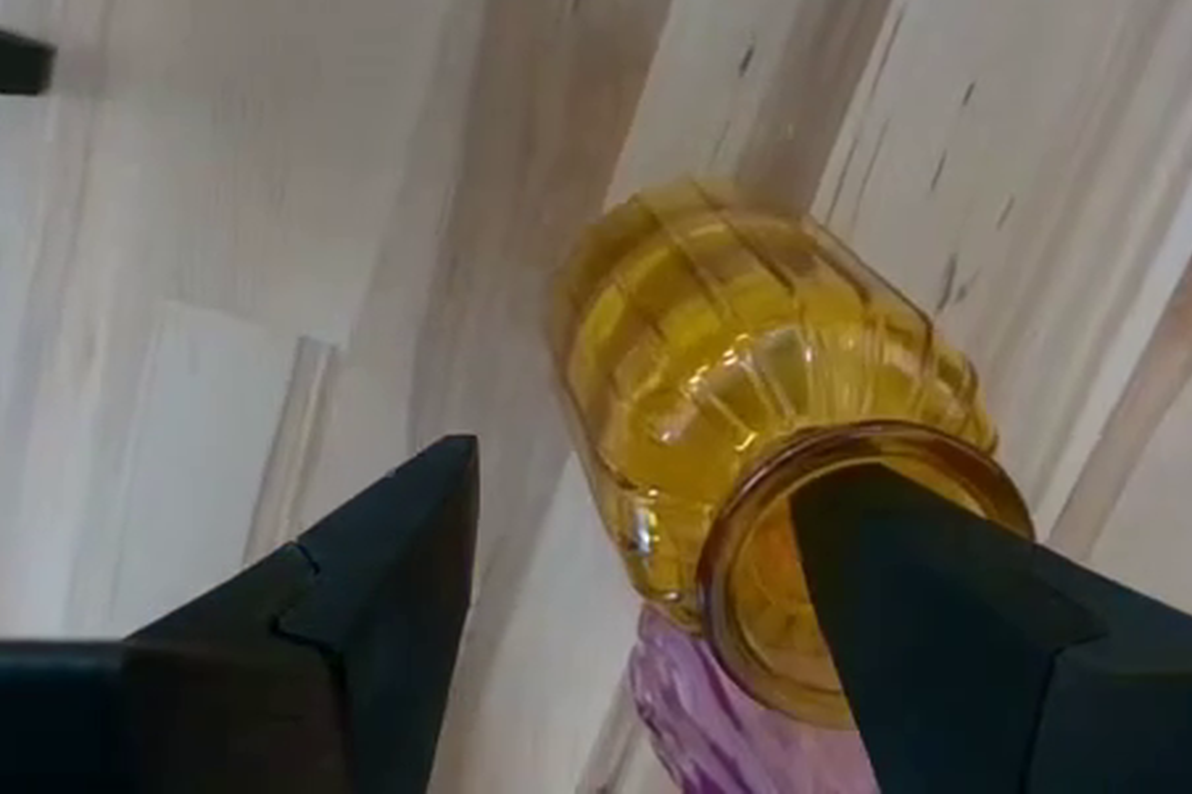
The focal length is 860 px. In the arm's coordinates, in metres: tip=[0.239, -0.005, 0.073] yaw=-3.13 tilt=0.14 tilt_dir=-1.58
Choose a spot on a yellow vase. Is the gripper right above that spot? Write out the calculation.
Yellow vase: at (760, 373)
Where the gripper would land: (648, 475)
Offset right in the picture ≈ 0.014 m
Offset up in the picture ≈ 0.014 m
Picture right, in the arm's axes = (cos(yaw), sin(yaw)) = (cos(-3.13), sin(-3.13)) = (-1.000, -0.012)
Picture up, in the arm's axes = (-sin(yaw), cos(yaw)) = (0.012, -1.000)
Move = offset right × picture right + offset up × picture up = 0.014 × (-1.000, -0.012) + 0.014 × (0.012, -1.000) = (-0.014, -0.014) m
Goal = tip + move = (0.239, -0.005) + (-0.014, -0.014) = (0.225, -0.019) m
Distance to move = √((-0.014)² + (-0.014)²) = 0.01980 m
Lined up (within 0.02 m)? 0.01980 < 0.02, so yes
